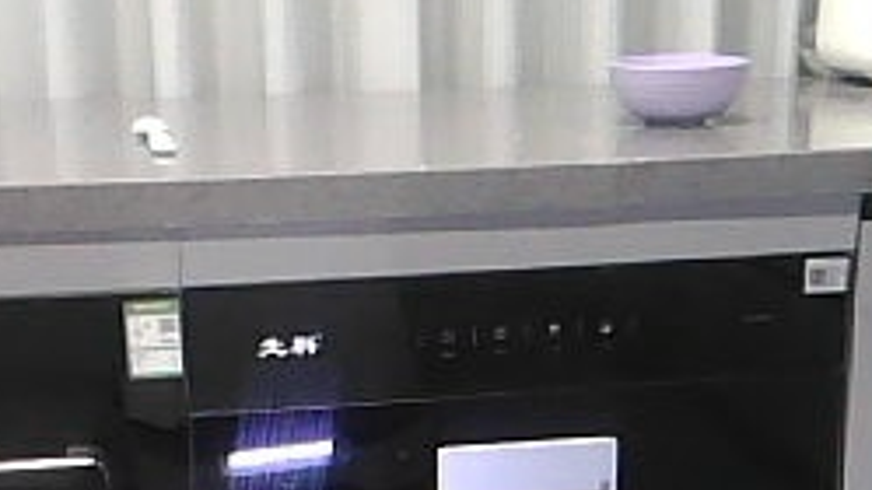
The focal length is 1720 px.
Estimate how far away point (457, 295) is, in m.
1.44
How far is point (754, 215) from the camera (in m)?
1.46
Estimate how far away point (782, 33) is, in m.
2.06
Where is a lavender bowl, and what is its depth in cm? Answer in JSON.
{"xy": [681, 89], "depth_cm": 158.2}
